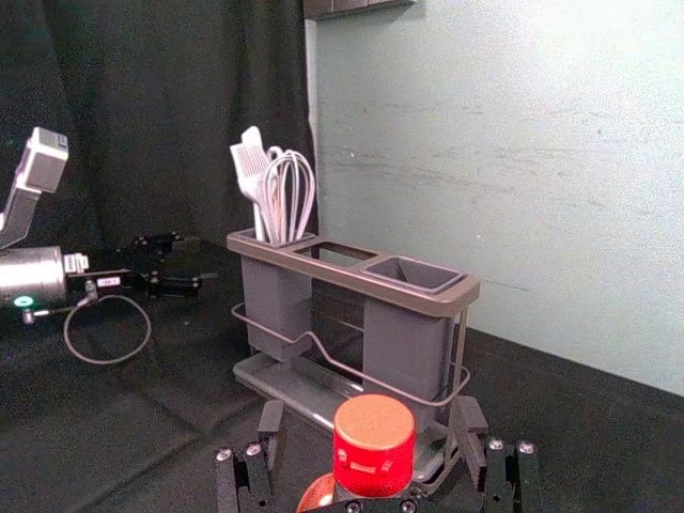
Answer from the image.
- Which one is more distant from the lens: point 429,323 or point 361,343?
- Point 361,343
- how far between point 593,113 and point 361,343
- ~52.0 centimetres
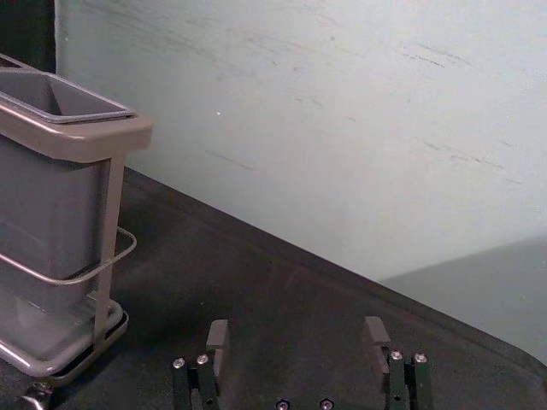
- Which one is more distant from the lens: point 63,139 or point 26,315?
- Point 26,315
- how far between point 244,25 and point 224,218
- ~41.7 centimetres
